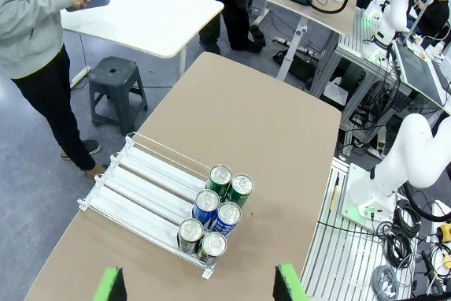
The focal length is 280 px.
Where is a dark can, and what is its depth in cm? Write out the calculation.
Location: (189, 235)
Opposite edges: (178, 232), (200, 239)
Apparent size = sqrt((200 - 178)^2 + (239 - 232)^2) = 23 px
True size: about 4.7 cm
Distance = focal length * true size / apparent size = 280 * 4.7 / 23 = 57.2 cm
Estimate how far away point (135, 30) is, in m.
1.09
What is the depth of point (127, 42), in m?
1.05
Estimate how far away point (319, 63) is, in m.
2.26
